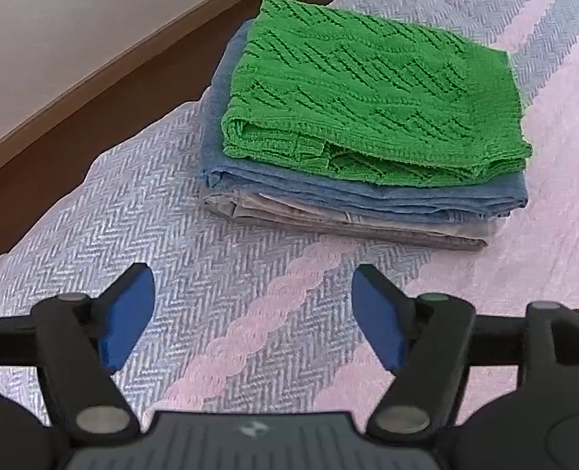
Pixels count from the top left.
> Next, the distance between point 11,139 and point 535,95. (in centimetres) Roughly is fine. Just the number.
133
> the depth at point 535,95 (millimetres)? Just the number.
624
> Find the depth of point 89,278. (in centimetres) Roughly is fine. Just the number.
47
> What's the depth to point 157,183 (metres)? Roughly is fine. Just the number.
0.52
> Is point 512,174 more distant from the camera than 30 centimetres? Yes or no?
yes
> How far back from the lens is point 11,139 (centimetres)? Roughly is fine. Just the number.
130
